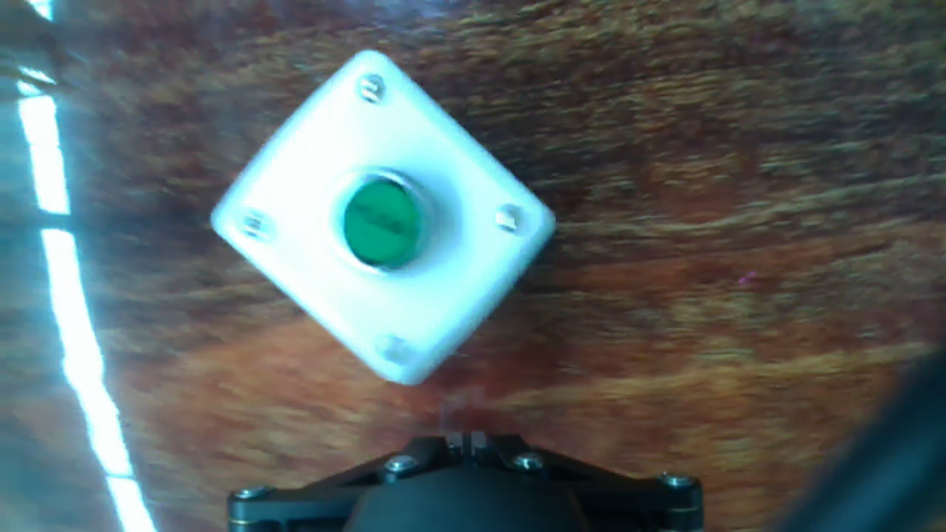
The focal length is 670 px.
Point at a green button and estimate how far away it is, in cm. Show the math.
Pixel: (382, 222)
Endpoints: (382, 181), (382, 268)
Span in the image = 268 - 181 = 87 px
Actual span ≈ 2.4 cm
Distance = focal length · actual span / span in the image = 670 · 2.4 / 87 = 18.5 cm
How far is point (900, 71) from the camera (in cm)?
26.3
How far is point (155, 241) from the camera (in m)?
0.27
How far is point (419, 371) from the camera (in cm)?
19.9
